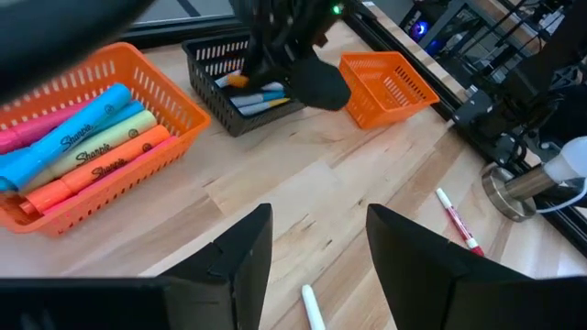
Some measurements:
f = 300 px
how do i move the hand so it points straight at the pink marker at (23, 134), left/right and up/down
Answer in cm. A rough figure will do.
22 centimetres to the left, 0 centimetres up
how do i move the hand so it points straight at the black basket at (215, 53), left/right and up/down
Answer in cm. A rough figure will do.
10 centimetres to the left, 6 centimetres up
you're the gripper. is the orange-capped marker at (56, 192) less than 50 centimetres from your fingertips?
yes
How far must the jaws travel forward to reach the level of the black basket in cm? A rough figure will do.
about 27 centimetres
How far left or right should I steer the arm to line up with the blue marker at (29, 163) in cm? A rough figure will do.
19 centimetres to the left
How far off are the gripper fingertips from the green marker at (127, 129) in cm? A rough figure will do.
about 23 centimetres
